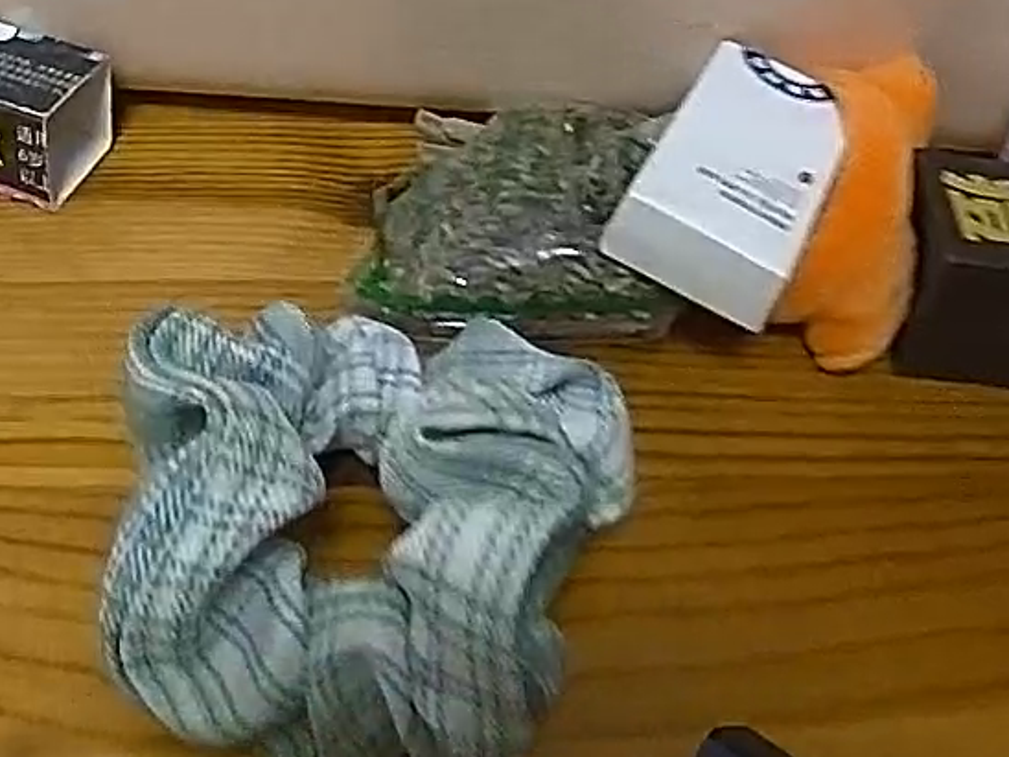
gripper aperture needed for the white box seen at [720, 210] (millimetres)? about 30 millimetres
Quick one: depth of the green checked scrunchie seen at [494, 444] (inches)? about 7.0 inches
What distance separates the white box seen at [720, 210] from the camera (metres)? about 0.216 metres
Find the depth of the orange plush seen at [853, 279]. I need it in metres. about 0.230 metres
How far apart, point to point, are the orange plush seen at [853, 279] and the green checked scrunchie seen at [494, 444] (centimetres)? about 9.3 centimetres
